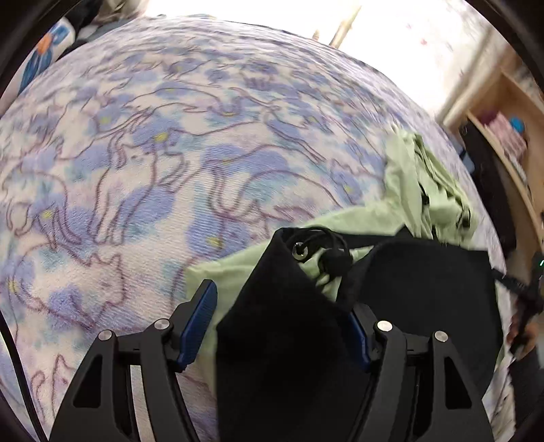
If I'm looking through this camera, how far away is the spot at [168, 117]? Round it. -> around 18 cm
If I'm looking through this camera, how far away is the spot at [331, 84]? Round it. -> around 33 cm
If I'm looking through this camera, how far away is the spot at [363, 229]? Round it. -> around 18 cm
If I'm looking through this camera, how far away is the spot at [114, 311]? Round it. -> around 9 cm
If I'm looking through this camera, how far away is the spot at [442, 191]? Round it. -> around 29 cm
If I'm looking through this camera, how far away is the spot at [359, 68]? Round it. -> around 59 cm
